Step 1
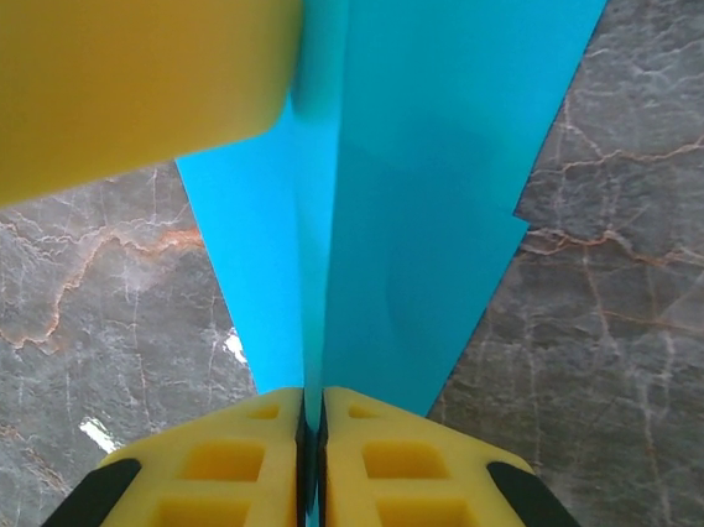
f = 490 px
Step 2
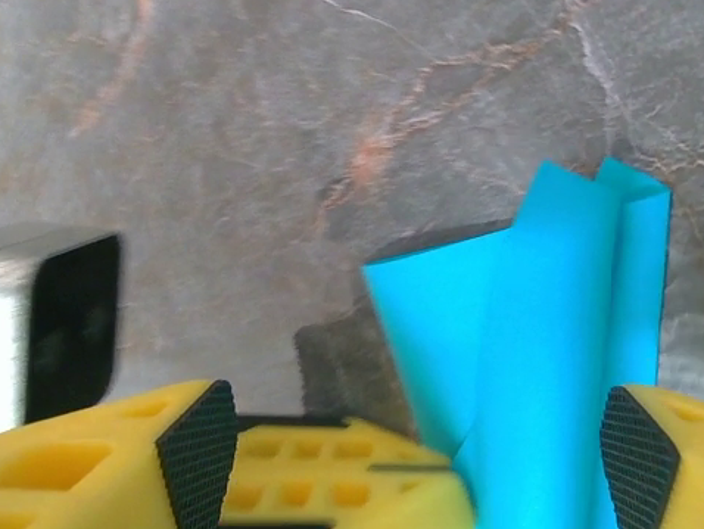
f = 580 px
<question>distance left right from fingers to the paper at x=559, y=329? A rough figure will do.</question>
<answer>Right by 1in.</answer>
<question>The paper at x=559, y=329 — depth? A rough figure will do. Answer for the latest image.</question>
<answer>About 4in.</answer>
